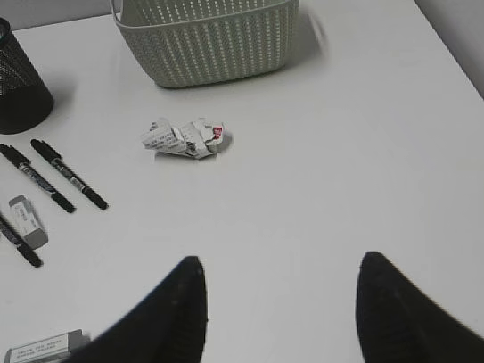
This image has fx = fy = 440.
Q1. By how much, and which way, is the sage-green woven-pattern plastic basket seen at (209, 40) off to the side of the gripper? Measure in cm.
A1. 7 cm left

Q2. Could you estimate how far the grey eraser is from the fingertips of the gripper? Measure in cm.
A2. 28 cm

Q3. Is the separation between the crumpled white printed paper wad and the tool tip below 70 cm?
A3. yes

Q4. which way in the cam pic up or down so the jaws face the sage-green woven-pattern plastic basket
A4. up

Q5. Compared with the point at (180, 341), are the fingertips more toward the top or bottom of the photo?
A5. top

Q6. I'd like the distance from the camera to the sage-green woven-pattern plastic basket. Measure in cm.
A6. 45 cm

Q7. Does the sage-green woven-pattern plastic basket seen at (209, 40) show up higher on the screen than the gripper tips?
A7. yes

